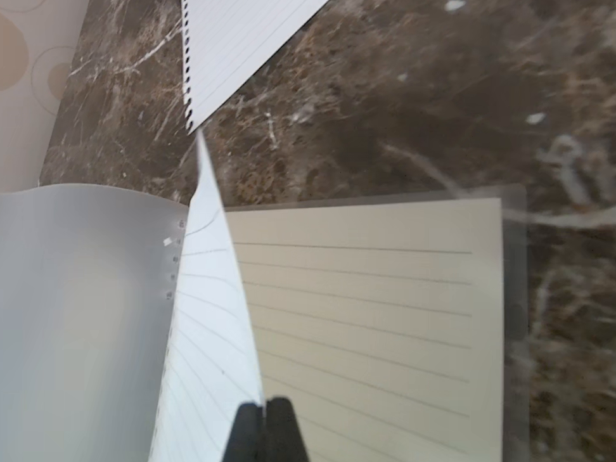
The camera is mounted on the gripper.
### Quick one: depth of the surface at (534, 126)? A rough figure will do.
approx. 139mm

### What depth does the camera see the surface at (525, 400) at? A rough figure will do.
approx. 131mm

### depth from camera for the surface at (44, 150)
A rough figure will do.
approx. 598mm

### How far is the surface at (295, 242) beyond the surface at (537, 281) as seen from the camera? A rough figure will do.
approx. 65mm

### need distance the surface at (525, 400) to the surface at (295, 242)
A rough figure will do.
approx. 102mm

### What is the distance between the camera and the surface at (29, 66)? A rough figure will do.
approx. 564mm

